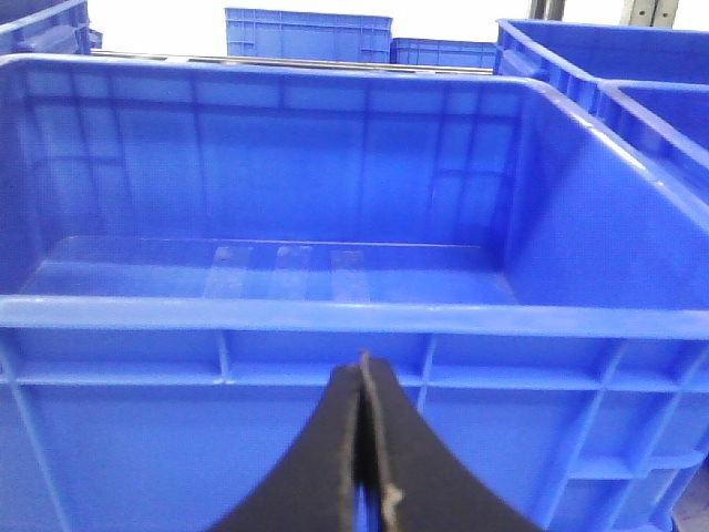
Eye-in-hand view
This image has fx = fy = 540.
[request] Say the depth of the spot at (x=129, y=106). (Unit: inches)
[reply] The depth is 16.6 inches.
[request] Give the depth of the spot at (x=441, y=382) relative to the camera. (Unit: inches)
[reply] The spot at (x=441, y=382) sits about 7.1 inches away.
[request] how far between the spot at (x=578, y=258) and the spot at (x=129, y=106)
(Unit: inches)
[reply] Around 13.5 inches, point to point.
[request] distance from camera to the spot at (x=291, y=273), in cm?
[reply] I'd say 45.1 centimeters.
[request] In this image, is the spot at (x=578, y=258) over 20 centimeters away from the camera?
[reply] Yes.
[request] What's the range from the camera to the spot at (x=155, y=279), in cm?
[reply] 43.4 centimeters.
